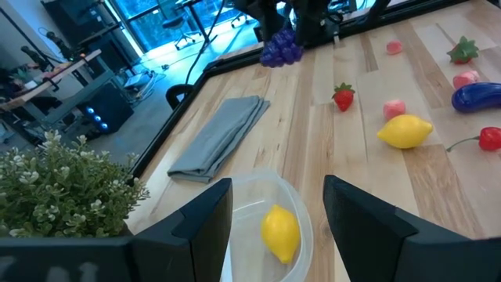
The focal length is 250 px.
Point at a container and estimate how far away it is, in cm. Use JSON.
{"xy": [261, 190], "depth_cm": 38.1}
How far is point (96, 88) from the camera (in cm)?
316.5
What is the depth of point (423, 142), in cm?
33.4
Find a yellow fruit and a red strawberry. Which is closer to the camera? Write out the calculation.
Yellow fruit: at (280, 235), depth ≈ 26.4 cm
Red strawberry: at (343, 95), depth ≈ 43.7 cm
Compare the depths: 26.4 < 43.7
Answer: yellow fruit
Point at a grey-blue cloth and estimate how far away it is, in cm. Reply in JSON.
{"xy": [197, 165], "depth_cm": 44.4}
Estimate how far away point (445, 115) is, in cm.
35.3
